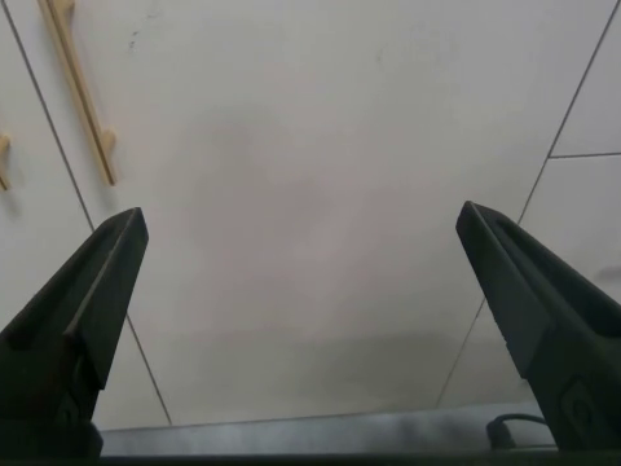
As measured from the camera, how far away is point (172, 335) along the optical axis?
16.55 inches

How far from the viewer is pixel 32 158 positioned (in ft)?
0.903

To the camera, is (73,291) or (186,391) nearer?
(73,291)

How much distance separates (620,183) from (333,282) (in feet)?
0.874

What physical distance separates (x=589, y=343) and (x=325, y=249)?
30.1cm

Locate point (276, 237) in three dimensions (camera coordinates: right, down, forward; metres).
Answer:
(-0.030, 0.004, 0.357)

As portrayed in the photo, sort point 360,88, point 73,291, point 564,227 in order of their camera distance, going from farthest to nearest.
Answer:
point 564,227
point 360,88
point 73,291

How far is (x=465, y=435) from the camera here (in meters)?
0.697

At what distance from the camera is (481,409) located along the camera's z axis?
24.55 inches

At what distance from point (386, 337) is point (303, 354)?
3.75 inches

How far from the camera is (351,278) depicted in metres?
0.405

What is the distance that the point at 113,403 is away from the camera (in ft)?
1.600

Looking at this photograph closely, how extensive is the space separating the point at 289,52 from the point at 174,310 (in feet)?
0.857

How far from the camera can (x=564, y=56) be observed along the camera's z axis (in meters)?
0.297

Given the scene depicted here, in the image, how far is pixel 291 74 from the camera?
0.889 feet

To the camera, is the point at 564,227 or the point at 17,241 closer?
the point at 17,241

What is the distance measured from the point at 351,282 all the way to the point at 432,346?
16.4 cm

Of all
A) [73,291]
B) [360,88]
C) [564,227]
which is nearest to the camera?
[73,291]

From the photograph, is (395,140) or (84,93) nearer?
(84,93)

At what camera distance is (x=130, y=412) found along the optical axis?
50.6cm

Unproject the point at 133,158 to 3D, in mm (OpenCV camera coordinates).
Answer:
(-127, -54, 289)

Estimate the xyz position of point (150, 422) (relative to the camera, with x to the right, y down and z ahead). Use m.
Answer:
(-0.212, 0.251, 0.528)

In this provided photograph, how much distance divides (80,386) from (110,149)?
0.239 meters
